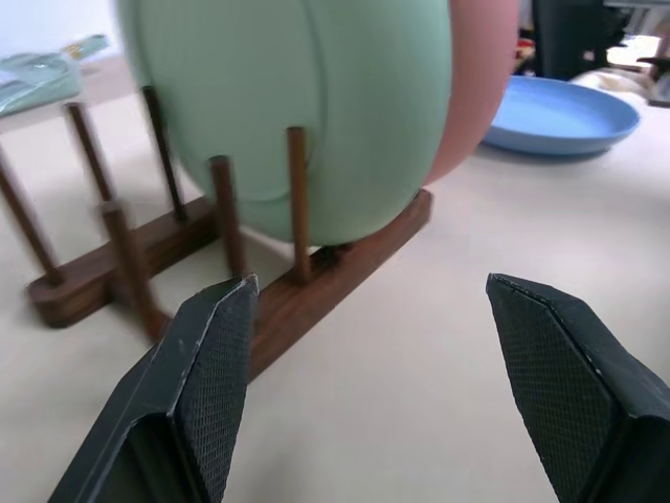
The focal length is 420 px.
**Which is farther out, the spot at pixel 261,102 or the spot at pixel 205,445?**
The spot at pixel 261,102.

**For this image, determine the depth of the spot at pixel 330,256. A rough figure will do. Say it as you would aloud.**
Two hundred twenty millimetres.

**Okay, how far behind the spot at pixel 531,304 does the spot at pixel 91,330 sit? A rough figure will do. Say it as you would aloud.**
One hundred twenty-two millimetres.

